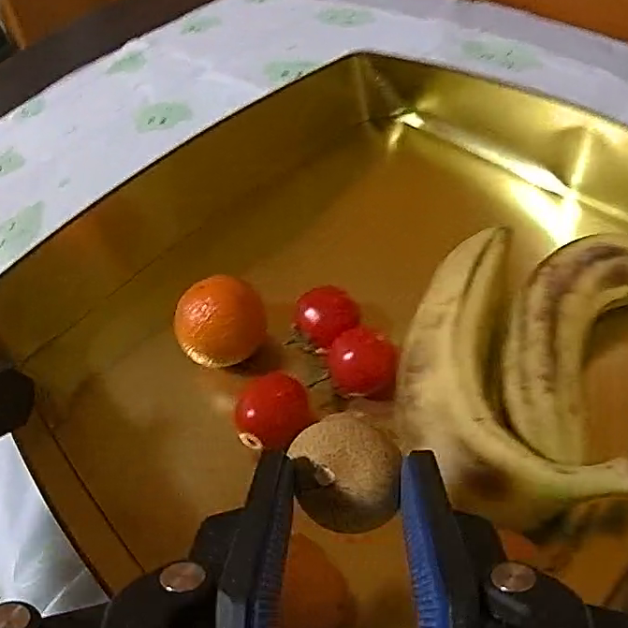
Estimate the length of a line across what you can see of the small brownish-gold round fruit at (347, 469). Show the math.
Physical span ≈ 2.8 cm
Opposite edges: (337, 415), (359, 533)
Apparent span = sqrt((359 - 337)^2 + (533 - 415)^2) = 120 px
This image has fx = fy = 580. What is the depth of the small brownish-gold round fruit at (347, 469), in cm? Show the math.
Distance from the camera = focal length * physical span / apparent span = 580 * 2.8 / 120 = 13.5 cm
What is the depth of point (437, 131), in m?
0.338
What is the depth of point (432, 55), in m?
0.425
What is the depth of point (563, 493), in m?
0.164
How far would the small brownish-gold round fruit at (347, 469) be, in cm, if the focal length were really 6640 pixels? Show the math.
Distance from the camera = focal length * physical span / apparent span = 6640 * 2.8 / 120 = 154.9 cm
